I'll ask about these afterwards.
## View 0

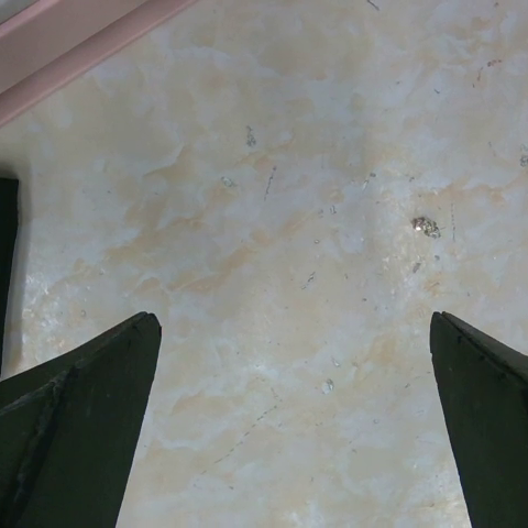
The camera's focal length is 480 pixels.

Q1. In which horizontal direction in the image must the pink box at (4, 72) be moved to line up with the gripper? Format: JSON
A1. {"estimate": "right"}

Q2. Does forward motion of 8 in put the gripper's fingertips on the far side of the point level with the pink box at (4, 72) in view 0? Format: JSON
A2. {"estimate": true}

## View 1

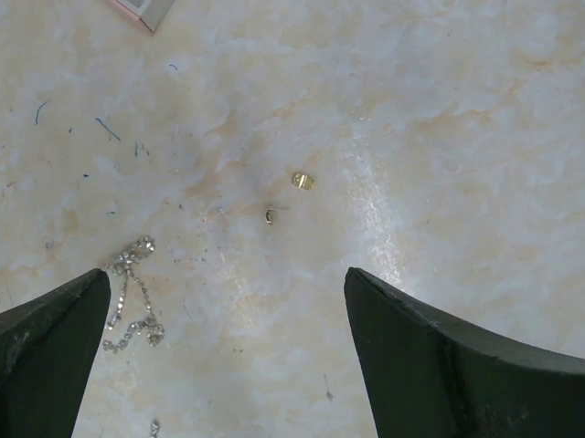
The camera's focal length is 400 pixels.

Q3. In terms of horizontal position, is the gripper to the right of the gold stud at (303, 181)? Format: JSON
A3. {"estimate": false}

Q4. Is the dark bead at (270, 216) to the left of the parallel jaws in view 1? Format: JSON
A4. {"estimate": false}

